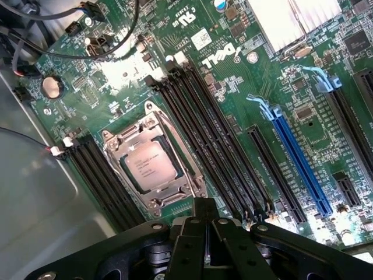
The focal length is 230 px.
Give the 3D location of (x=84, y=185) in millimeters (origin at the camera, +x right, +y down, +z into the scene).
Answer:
(-112, 47, 251)

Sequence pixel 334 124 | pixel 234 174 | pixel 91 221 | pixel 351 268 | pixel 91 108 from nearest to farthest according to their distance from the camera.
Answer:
pixel 351 268
pixel 334 124
pixel 234 174
pixel 91 108
pixel 91 221

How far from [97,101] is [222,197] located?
0.147 metres

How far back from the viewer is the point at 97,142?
231 millimetres

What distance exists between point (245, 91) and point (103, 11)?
136mm

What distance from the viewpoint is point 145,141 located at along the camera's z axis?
207mm

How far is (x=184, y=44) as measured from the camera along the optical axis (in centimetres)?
18.2

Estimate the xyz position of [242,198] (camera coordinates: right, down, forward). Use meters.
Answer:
(0.049, 0.049, 0.202)

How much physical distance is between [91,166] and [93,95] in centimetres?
7.2

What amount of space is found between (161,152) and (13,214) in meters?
0.131

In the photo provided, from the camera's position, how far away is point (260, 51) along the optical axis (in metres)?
0.169

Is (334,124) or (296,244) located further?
(334,124)

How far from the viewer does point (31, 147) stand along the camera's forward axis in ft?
0.736

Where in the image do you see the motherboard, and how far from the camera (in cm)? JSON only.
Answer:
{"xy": [233, 116], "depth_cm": 18.7}

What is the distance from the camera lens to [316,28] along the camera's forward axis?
5.98 inches

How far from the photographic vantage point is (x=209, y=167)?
0.201 metres

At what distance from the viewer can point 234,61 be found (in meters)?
0.176

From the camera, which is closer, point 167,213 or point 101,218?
point 167,213
